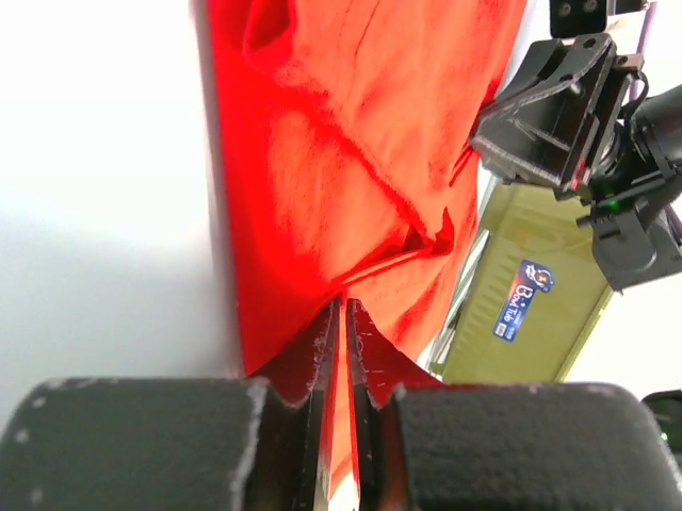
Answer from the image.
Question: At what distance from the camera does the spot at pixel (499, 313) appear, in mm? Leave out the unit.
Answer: 562

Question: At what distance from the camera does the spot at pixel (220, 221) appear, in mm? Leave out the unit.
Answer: 94

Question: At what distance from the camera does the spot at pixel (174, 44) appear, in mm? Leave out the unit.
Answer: 69

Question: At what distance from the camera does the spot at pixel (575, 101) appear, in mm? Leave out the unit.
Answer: 279

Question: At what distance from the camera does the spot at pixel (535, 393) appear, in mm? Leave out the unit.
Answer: 34

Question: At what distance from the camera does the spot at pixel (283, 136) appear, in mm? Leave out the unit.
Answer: 97

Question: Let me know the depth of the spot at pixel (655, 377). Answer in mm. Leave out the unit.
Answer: 740

